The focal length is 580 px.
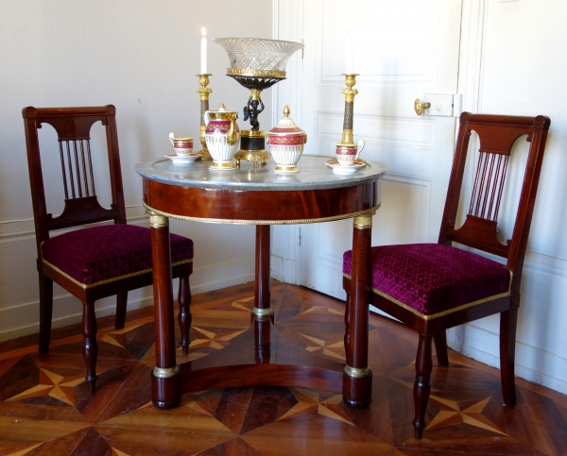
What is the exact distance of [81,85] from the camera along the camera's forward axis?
270 centimetres

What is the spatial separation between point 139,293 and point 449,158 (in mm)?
1678

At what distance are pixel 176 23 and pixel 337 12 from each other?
816 mm

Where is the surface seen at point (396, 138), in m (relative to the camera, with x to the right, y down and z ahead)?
(0.53, -0.42, 2.74)

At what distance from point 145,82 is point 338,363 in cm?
168

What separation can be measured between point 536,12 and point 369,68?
33.3 inches

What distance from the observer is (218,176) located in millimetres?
1821

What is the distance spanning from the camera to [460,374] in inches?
92.3

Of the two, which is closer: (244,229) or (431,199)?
(431,199)

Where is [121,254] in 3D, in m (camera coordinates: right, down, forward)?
(-0.60, 0.10, 2.15)

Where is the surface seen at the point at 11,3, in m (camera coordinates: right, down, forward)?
(-1.15, -0.95, 2.46)

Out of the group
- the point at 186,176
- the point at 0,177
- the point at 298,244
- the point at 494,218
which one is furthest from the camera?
the point at 298,244

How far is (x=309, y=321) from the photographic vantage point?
113 inches

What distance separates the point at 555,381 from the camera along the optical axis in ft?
7.30

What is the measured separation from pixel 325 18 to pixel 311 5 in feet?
0.43

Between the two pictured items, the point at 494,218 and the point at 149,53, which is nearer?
the point at 494,218

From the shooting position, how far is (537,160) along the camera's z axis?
1.93 metres

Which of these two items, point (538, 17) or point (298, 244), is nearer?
point (538, 17)

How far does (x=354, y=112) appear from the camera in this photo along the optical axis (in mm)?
2908

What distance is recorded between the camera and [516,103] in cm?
224

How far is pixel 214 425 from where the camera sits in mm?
1969

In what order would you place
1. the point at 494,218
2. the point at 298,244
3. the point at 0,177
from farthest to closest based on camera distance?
the point at 298,244
the point at 0,177
the point at 494,218

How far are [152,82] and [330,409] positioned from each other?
181cm
